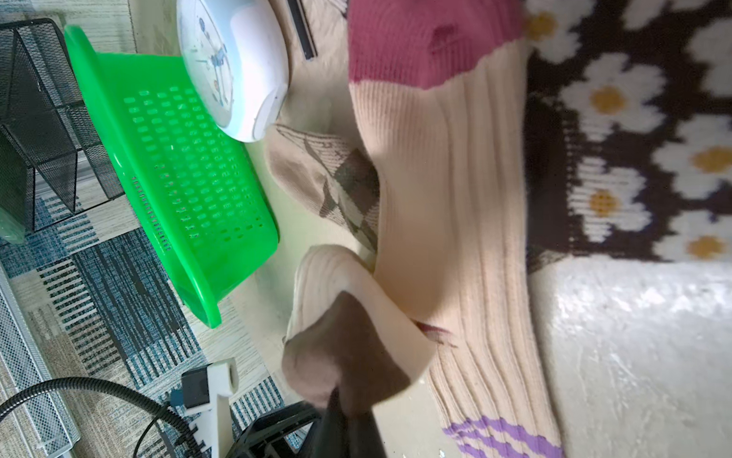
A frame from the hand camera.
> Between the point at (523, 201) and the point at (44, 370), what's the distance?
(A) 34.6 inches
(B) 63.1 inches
(A)
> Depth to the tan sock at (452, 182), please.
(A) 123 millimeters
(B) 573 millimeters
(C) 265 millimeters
(A)
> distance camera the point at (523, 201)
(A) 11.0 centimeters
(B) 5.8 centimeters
(A)
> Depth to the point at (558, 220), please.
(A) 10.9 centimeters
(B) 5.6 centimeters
(A)
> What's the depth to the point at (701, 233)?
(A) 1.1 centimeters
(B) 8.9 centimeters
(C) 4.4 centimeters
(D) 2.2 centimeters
(B)
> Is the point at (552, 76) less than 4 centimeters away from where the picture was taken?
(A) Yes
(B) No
(B)
